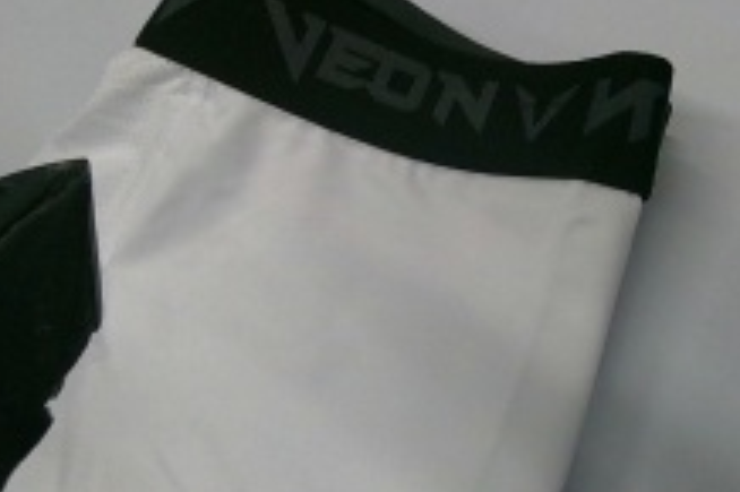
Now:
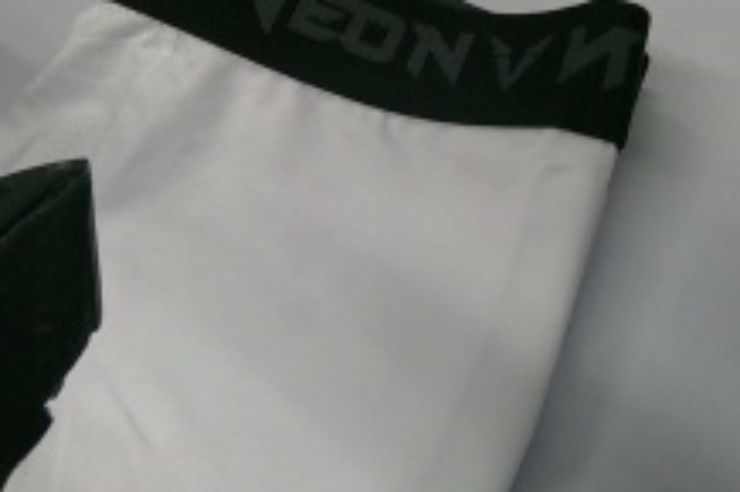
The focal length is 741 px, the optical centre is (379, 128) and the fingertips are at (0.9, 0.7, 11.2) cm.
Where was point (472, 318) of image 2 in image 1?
[505, 358]
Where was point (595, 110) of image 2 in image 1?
[621, 162]
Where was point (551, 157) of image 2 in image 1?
[578, 209]
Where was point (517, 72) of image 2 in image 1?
[543, 123]
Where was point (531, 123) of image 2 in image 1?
[557, 175]
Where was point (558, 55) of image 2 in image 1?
[583, 107]
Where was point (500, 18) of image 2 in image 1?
[525, 67]
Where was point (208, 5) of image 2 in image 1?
[238, 53]
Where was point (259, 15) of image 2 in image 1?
[288, 64]
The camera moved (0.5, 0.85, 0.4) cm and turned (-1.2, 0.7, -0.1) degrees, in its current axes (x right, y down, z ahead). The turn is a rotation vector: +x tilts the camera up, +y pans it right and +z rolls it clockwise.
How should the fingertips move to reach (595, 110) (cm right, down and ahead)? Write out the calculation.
Match in image 1: (621, 162)
Lens distortion: small
Corrected for the turn = (621, 162) rotated by (1.2, -0.7, 0.1) degrees = (611, 147)
Disparity in y = 147 − 110 = 37 px
Pixels from centre = 147 − 128 = 19 px
Depth = (focal length × move down − pixels from centre × move ahead) ÷ disparity = (741 × 0.85 − 19 × 0.4) ÷ 37 = (629.85 − 7.6) ÷ 37 = 622.25 ÷ 37 = 16.8 cm
Right of the camera = (x − centre x) × depth ÷ focal length = (595 − 379) × 16.8 ÷ 741 = 4.9 cm
Down from the camera = (y − centre y) × depth ÷ focal length = (110 − 128) × 16.8 ÷ 741 = -0.4 cm
From the fingertips = (right, down, depth) − fingertips = (4.9, -0.4, 16.8) − (0.9, 0.7, 11.2) = (4.0, -1.1, 5.6) cm
Between the fingers? no
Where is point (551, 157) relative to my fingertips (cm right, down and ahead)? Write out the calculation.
Match in image 1: (578, 209)
Lens distortion: small
Corrected for the turn = (578, 209) rotated by (1.2, -0.7, 0.1) degrees = (568, 193)
Disparity in y = 193 − 157 = 36 px
Pixels from centre = 193 − 128 = 65 px
Depth = (focal length × move down − pixels from centre × move ahead) ÷ disparity = (741 × 0.85 − 65 × 0.4) ÷ 36 = (629.85 − 26) ÷ 36 = 603.85 ÷ 36 = 16.8 cm
Right of the camera = (x − centre x) × depth ÷ focal length = (551 − 379) × 16.8 ÷ 741 = 3.9 cm
Down from the camera = (y − centre y) × depth ÷ focal length = (157 − 128) × 16.8 ÷ 741 = 0.7 cm
From the fingertips = (right, down, depth) − fingertips = (3.9, 0.7, 16.8) − (0.9, 0.7, 11.2) = (3.0, 0.0, 5.6) cm
Between the fingers? no
